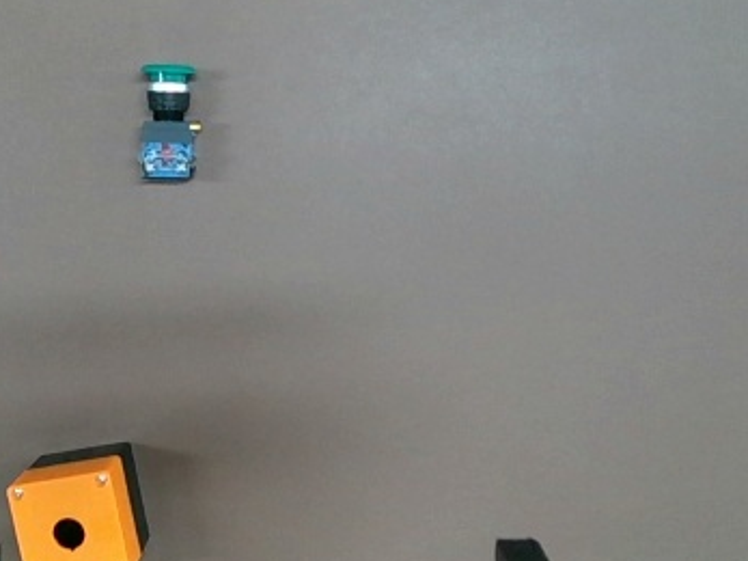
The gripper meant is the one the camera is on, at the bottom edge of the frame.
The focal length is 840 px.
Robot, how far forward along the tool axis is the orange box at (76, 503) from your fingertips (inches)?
15.2 inches
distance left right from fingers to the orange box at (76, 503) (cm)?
left: 14.0 centimeters
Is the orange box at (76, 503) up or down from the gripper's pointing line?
down
